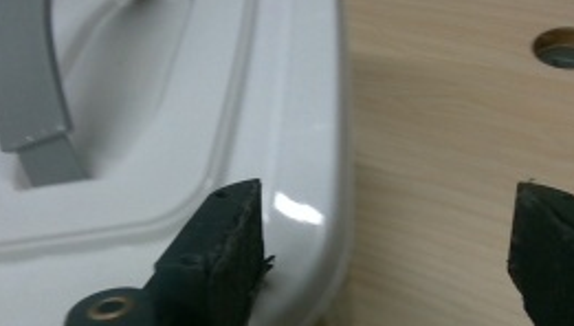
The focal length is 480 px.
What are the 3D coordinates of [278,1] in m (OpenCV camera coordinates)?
(-0.003, -0.066, 0.202)

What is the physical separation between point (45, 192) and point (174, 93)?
51 mm

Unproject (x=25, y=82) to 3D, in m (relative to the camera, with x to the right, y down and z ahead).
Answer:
(-0.078, -0.024, 0.155)

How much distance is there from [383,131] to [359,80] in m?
0.06

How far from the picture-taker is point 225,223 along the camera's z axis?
79mm

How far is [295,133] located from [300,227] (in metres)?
0.03

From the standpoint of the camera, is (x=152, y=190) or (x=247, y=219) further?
(x=152, y=190)

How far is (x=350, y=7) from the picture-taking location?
0.43 meters

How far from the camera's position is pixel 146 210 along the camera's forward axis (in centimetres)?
13.8

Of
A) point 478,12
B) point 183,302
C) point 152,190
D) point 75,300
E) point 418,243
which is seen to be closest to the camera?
point 183,302

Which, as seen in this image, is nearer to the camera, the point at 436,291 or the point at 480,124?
the point at 436,291

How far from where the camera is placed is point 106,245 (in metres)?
0.14

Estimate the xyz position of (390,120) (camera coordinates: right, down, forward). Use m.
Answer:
(0.071, -0.029, 0.322)

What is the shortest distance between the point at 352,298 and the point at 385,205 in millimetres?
61

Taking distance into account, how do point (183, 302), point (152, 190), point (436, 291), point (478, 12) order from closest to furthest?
point (183, 302)
point (152, 190)
point (436, 291)
point (478, 12)

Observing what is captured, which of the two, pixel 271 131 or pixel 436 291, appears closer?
pixel 271 131

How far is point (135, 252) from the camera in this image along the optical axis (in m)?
0.13

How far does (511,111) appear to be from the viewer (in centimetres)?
29.8

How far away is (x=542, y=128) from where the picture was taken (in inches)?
11.09

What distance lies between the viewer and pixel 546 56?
1.117 ft

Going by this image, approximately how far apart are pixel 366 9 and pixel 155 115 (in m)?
0.30

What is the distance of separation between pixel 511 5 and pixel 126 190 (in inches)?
13.78

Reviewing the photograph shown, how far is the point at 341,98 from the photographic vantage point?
0.14m
